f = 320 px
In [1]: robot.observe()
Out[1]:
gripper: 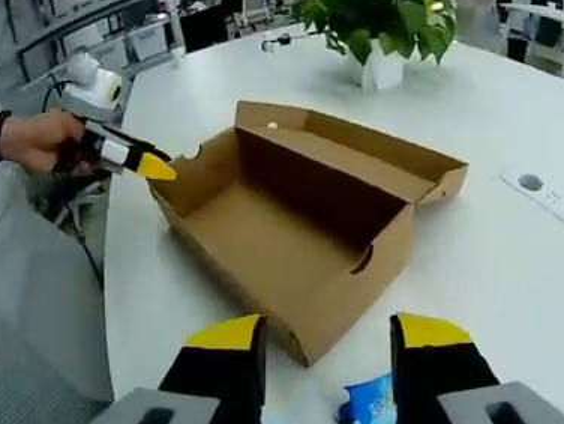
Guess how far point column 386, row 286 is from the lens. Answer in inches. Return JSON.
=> {"estimate_in": 11.8}
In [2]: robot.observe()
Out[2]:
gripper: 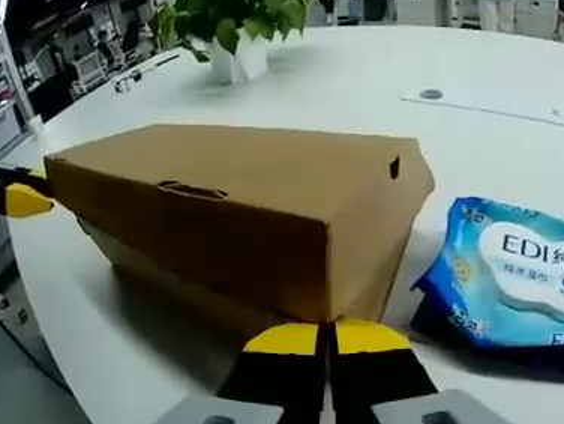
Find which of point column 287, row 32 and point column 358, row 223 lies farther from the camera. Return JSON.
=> {"estimate": "point column 287, row 32"}
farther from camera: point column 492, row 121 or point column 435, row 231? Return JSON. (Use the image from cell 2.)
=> {"estimate": "point column 492, row 121"}
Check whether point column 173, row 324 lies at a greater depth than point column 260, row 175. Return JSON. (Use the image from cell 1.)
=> {"estimate": false}
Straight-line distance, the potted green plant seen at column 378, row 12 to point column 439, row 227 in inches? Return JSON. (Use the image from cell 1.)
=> {"estimate_in": 17.9}
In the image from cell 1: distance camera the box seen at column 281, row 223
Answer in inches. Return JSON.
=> {"estimate_in": 15.9}
